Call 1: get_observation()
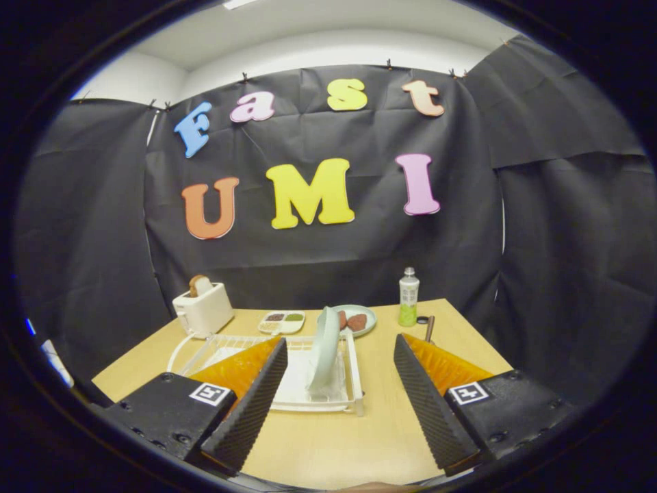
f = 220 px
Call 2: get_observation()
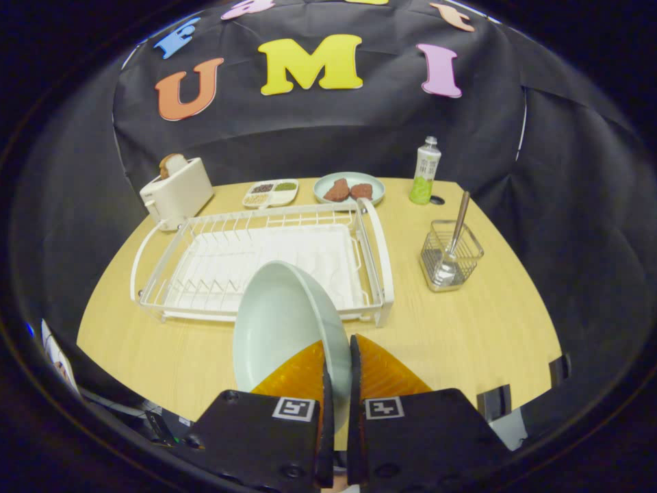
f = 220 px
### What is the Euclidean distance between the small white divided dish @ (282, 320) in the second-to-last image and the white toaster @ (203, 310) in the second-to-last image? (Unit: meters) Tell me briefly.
Straight line: 0.281 m.

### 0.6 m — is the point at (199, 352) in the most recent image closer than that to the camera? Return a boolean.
True

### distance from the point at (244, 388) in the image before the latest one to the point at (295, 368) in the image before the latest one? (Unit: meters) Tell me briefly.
roughly 0.464 m

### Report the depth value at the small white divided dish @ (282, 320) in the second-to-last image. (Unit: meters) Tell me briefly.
Its depth is about 0.727 m.

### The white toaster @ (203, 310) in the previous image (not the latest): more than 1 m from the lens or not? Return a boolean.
False

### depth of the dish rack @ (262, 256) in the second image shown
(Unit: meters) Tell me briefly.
0.430 m or so.

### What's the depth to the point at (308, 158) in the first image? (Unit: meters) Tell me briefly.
Maybe 0.858 m.

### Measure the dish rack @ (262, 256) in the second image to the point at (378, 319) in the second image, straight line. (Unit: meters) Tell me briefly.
The distance is about 0.267 m.

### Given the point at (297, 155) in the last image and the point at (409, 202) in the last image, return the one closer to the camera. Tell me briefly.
I'd say the point at (409, 202) in the last image.

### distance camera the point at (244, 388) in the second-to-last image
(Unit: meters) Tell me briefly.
0.074 m from the camera.

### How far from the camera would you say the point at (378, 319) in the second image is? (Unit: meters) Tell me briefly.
Estimated at 0.283 m.

